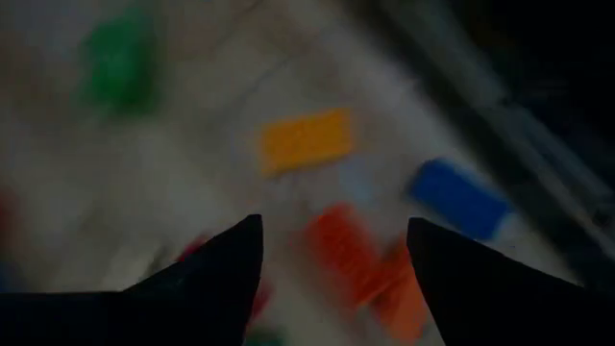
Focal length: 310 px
Would lifting the blue block seen at (471, 207) straight up in the picture leave it on the left side of the image?
Answer: no
Would nudging the yellow brick seen at (308, 140) rightward in the camera's view give it more room from the blue block seen at (471, 207)?
Answer: no
